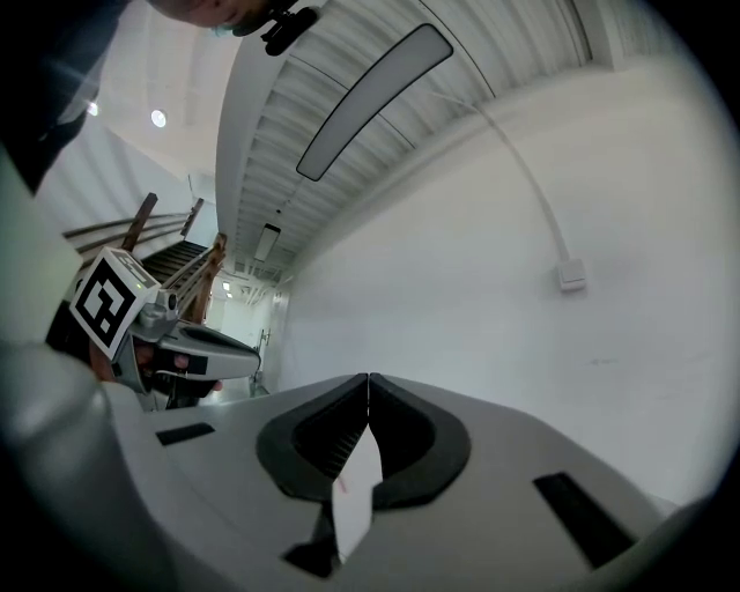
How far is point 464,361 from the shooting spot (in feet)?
1.852

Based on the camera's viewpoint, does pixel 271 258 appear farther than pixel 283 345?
Yes

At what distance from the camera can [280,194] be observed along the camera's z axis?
5.234 ft

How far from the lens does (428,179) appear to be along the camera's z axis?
2.963ft

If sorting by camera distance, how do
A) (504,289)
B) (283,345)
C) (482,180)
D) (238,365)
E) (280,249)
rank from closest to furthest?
1. (238,365)
2. (504,289)
3. (482,180)
4. (283,345)
5. (280,249)

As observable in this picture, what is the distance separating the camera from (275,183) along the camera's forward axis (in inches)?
56.93

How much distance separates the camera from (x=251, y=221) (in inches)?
79.27

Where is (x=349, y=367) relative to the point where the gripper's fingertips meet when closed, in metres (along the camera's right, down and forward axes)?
(-0.135, 0.427, 0.942)

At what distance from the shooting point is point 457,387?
55.4 centimetres

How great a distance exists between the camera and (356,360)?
1015 millimetres

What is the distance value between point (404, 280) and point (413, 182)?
657 mm

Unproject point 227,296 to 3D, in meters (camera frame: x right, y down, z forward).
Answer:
(-4.261, 0.168, 4.305)

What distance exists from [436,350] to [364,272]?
69.7 cm

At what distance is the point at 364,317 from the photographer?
105.6cm

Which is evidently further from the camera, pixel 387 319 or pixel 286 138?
pixel 286 138

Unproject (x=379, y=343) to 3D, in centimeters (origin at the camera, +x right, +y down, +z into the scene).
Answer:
(4.0, 28.1, 90.6)

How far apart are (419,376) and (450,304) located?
0.327m

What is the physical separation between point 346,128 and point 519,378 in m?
1.302

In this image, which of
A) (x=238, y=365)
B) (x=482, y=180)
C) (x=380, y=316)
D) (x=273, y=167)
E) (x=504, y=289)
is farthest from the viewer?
(x=273, y=167)

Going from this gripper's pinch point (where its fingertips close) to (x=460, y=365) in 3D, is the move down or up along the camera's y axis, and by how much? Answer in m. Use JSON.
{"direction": "down", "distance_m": 0.219}

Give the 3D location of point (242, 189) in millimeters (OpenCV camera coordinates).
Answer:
(-1390, -1090, 1468)

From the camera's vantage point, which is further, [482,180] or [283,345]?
[283,345]

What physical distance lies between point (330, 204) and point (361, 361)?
1.586 m

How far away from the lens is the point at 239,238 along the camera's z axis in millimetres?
2417

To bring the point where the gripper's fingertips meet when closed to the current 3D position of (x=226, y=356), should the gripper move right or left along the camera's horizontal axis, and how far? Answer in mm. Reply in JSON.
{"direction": "left", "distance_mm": 129}

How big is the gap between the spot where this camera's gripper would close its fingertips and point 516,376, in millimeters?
589

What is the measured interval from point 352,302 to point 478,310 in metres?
0.812
